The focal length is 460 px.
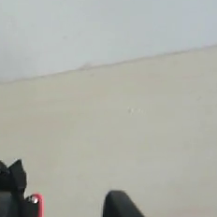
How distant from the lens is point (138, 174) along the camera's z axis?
56.1 centimetres

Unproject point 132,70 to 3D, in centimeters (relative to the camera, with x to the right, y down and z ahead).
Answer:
(3.4, -5.5, 67.4)

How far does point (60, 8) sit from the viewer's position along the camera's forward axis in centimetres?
60.9

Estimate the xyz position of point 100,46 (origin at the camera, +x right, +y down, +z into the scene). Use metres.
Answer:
(-0.011, -0.090, 0.663)

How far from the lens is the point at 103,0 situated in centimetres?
59.7

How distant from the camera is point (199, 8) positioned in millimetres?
603

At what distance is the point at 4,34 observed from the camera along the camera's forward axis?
65.1 centimetres

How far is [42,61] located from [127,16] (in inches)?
6.08

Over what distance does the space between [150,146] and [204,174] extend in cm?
7.7

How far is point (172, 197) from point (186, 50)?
0.230 meters

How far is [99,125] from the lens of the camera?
0.626 metres

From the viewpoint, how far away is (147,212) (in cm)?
52.7

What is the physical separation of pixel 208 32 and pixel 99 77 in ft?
0.540

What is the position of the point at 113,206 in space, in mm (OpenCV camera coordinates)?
(1, 22, 105)

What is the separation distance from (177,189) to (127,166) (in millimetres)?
68

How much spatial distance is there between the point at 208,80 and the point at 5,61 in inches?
11.79

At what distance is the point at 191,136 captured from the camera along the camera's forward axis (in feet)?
1.887

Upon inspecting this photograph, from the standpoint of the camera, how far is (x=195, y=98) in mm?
610
